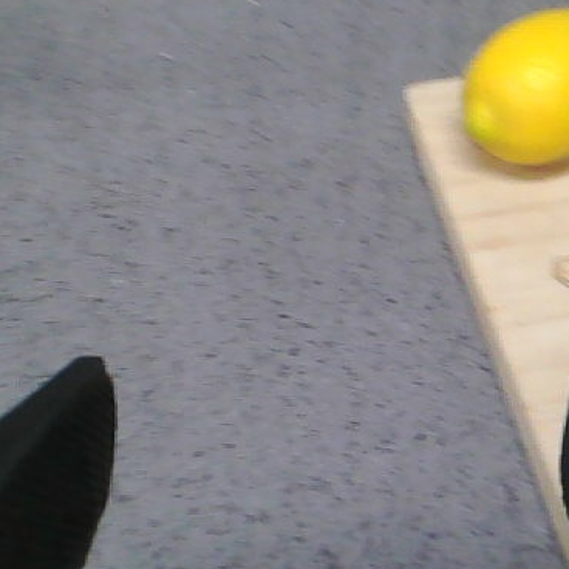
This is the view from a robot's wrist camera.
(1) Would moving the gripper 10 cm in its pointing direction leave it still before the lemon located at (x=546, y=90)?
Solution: Yes
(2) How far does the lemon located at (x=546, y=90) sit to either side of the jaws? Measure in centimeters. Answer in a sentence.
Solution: Relative to the jaws, the side-to-side position of the lemon located at (x=546, y=90) is 8.6 cm to the right.
